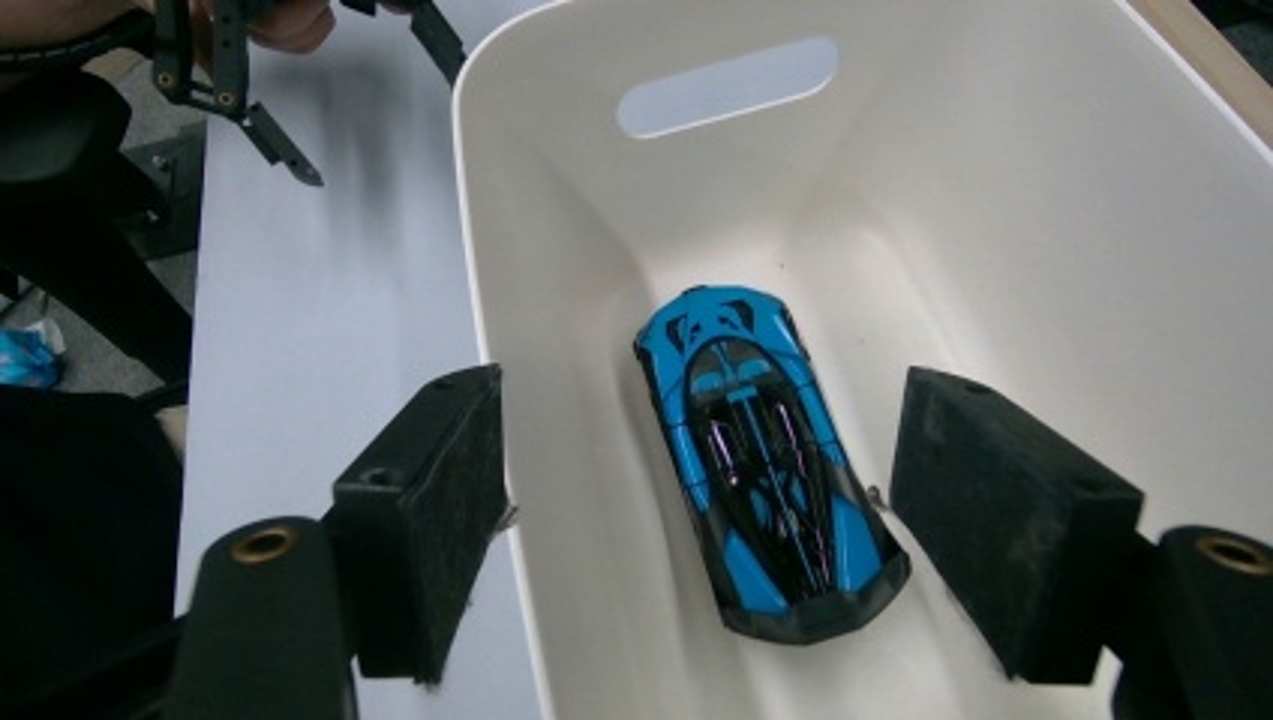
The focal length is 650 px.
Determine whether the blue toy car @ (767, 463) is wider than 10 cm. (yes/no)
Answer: No.
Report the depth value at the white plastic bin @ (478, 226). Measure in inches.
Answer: That's 6.7 in.
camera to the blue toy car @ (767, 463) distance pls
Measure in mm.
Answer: The depth is 244 mm.
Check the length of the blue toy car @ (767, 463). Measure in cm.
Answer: 14.7 cm, roughly.
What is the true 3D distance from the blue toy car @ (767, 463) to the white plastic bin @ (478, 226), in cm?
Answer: It's about 13.8 cm.
